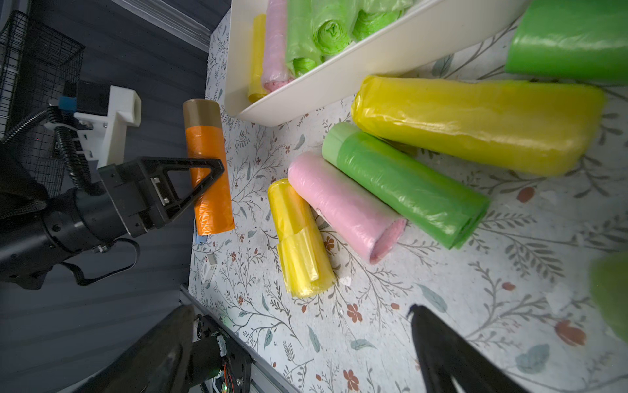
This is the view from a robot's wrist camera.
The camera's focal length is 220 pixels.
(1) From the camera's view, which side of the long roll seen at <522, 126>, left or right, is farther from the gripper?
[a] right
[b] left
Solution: [a] right
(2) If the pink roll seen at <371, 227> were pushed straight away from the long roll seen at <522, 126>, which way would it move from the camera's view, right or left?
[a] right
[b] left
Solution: [b] left
